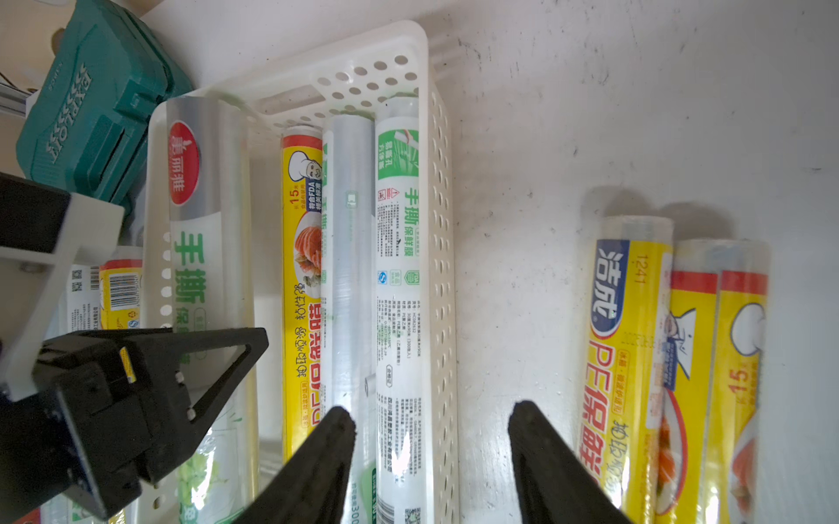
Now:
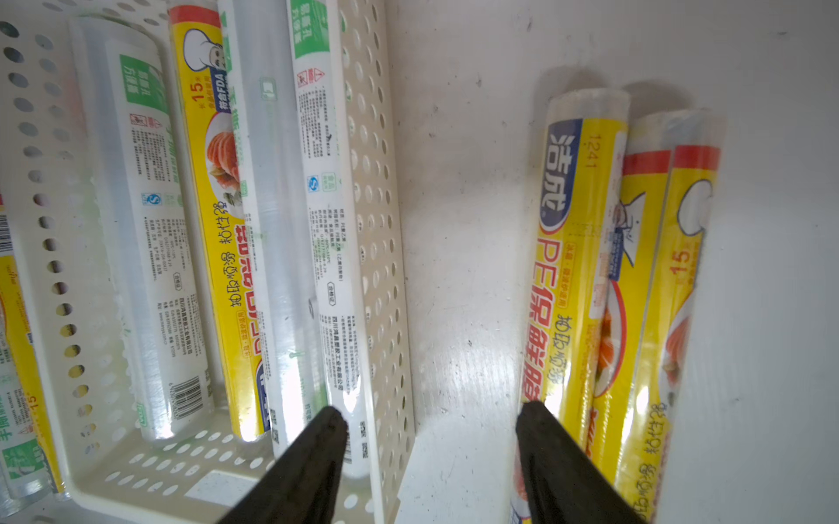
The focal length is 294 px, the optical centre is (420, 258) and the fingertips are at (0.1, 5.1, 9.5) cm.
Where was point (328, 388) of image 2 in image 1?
[378, 467]
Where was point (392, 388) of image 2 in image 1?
[443, 477]
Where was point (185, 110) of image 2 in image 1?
[283, 210]
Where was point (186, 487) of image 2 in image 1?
out of view
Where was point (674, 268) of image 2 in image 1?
[732, 386]
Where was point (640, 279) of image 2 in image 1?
[697, 393]
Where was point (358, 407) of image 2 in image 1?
[407, 490]
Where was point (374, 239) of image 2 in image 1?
[437, 331]
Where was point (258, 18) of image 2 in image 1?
[351, 148]
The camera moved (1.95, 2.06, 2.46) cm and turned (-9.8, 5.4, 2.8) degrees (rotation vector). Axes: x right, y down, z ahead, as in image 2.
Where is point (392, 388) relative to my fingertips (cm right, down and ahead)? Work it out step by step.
Same point in image 1: (443, 477)
Lens distortion: small
Corrected for the turn = (443, 477) rotated by (9.8, -5.4, -2.8) degrees = (423, 406)
Parallax in x = 423 - 392 = 31 px
Pixels from centre = 423 - 420 = 3 px
Depth = (focal length * move right - pixels from centre * move ahead) / parallax = (294 * 1.95 - 3 * 2.46) / 31 = (573.3 - 7.38) / 31 = 565.92 / 31 = 18.3 cm
Right of the camera: about -1.7 cm
Down from the camera: about 7.6 cm
From the fingertips = (right, down, depth) - fingertips = (-1.7, 7.6, 18.3) - (0.1, 5.1, 9.5) = (-1.8, 2.5, 8.8) cm
Would the fingertips close on that exact spot? no
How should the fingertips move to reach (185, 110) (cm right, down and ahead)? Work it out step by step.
Same point in image 1: (283, 210)
Lens distortion: small
Corrected for the turn = (283, 210) rotated by (9.8, -5.4, -2.8) degrees = (237, 161)
Parallax in x = 237 - 185 = 52 px
Pixels from centre = 237 - 420 = -183 px
Depth = (focal length * move right - pixels from centre * move ahead) / parallax = (294 * 1.95 - (-183) * 2.46) / 52 = (573.3 - (-450.18)) / 52 = 1023.48 / 52 = 19.7 cm
Right of the camera: about -15.8 cm
Down from the camera: about -9.2 cm
From the fingertips = (right, down, depth) - fingertips = (-15.8, -9.2, 19.7) - (0.1, 5.1, 9.5) = (-15.9, -14.3, 10.2) cm
Would the fingertips close on that exact spot? no
